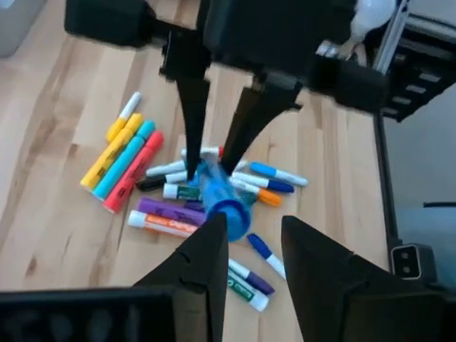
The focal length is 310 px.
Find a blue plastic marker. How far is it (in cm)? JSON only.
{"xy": [102, 190], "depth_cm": 36.1}
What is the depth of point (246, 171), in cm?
43.1
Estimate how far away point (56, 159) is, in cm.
37.9
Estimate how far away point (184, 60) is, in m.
0.17
